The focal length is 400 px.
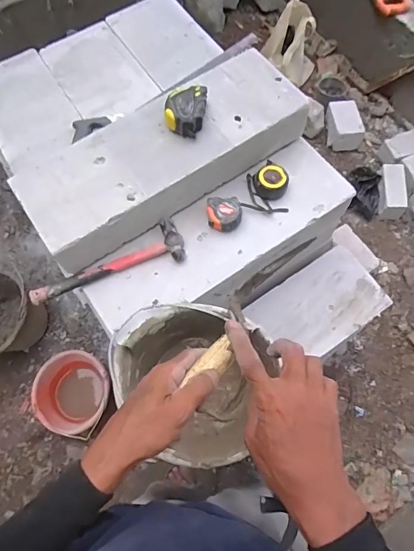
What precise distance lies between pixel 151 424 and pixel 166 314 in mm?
376

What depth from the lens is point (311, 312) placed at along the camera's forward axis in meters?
0.934

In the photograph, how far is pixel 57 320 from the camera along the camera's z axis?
4.483 ft

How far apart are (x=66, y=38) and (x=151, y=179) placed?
0.503 meters

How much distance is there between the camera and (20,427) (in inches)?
50.23

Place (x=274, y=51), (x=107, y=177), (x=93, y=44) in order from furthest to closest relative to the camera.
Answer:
(x=274, y=51) > (x=93, y=44) > (x=107, y=177)

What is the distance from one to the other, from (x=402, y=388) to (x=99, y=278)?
1055 millimetres

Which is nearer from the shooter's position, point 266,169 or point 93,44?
point 266,169

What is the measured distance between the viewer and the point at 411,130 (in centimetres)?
147.7

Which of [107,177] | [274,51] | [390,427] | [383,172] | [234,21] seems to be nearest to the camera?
[107,177]

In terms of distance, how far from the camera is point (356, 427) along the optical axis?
127.2 cm

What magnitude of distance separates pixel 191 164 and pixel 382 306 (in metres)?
0.551

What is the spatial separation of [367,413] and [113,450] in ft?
3.743

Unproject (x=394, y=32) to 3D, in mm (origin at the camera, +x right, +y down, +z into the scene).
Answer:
(658, -855, 1413)

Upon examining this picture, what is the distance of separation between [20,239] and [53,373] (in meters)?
0.558

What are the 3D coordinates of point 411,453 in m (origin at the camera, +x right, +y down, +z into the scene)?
(0.640, 0.558, 1.254)

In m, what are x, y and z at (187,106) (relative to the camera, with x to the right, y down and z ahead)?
(-0.036, -0.305, 0.725)

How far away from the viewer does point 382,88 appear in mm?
1558

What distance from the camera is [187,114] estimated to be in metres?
0.721

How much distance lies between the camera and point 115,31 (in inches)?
37.87

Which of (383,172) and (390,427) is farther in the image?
(383,172)

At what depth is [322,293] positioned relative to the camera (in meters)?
0.941

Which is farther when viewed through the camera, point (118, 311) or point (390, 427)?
point (390, 427)
